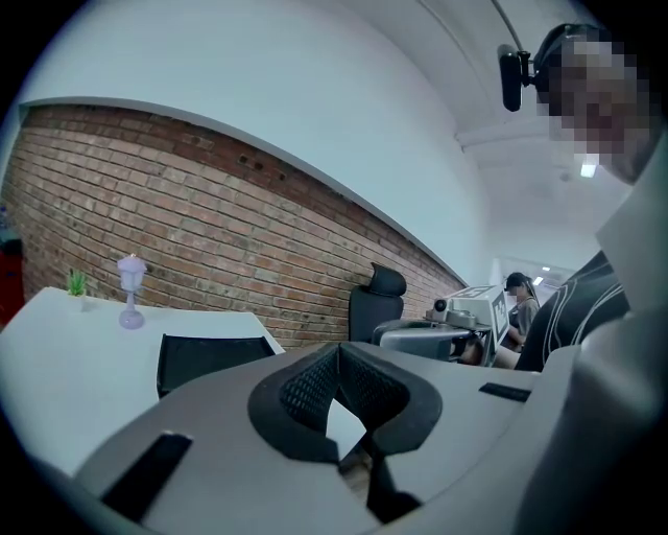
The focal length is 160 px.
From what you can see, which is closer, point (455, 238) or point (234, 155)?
point (234, 155)

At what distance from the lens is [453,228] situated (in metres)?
1.278

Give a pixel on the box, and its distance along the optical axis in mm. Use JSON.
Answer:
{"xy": [210, 358], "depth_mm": 238}

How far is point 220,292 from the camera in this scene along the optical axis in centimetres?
61.6

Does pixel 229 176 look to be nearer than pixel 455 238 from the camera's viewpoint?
Yes

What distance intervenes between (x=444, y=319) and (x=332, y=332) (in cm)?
87.2

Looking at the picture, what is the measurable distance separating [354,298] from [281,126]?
796mm

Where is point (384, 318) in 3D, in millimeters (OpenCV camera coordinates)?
(284, 291, 846)

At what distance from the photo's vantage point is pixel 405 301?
4.252ft

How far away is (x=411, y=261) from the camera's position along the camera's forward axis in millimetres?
1228

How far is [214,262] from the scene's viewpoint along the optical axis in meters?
0.585

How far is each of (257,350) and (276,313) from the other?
17.82 inches

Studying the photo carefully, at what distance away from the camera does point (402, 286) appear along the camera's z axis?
0.907m

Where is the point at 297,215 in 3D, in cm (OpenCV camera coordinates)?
(-17.4, -24.5, 72.6)

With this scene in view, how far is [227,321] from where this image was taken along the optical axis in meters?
0.481

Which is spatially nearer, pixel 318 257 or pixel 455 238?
pixel 318 257

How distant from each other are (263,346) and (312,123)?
0.829m

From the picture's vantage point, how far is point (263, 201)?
63.7 centimetres
